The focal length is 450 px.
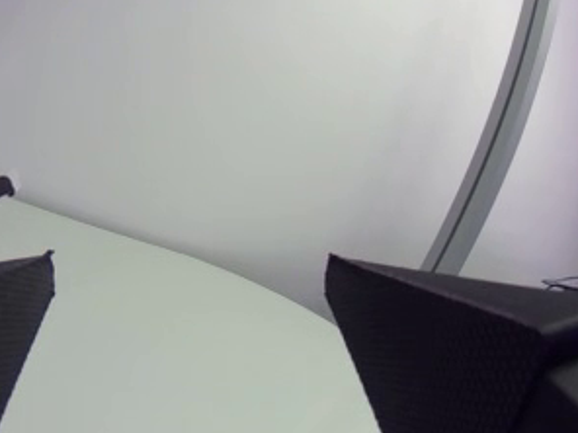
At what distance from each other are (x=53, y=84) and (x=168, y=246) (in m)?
0.379

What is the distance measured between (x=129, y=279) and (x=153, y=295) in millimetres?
48

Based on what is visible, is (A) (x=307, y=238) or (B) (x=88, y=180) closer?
(B) (x=88, y=180)

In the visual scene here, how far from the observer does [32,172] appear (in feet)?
2.347

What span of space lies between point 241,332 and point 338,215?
35.2cm

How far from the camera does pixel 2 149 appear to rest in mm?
682

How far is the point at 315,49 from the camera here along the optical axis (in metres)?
0.774

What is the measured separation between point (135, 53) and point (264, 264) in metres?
0.488

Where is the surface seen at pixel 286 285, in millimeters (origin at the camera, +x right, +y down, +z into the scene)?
(-3, 149, 954)

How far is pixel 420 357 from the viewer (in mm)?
74

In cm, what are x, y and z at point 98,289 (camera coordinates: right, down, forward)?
(-27.2, 11.4, 60.2)

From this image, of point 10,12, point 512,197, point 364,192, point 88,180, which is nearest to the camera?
point 10,12

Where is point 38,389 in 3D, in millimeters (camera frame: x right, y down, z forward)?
(-244, 189, 381)

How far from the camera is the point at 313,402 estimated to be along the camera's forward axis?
0.578 m

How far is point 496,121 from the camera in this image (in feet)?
2.223

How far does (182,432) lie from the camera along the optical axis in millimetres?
433

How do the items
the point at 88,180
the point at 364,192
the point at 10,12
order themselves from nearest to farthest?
the point at 10,12, the point at 88,180, the point at 364,192

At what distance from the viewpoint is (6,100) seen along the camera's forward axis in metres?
0.652

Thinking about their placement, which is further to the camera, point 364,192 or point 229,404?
point 364,192

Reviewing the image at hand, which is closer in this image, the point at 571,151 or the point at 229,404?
the point at 229,404

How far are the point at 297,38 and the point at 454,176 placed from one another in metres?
0.481

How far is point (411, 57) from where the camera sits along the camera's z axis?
0.833 meters

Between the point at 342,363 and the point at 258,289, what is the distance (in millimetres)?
222
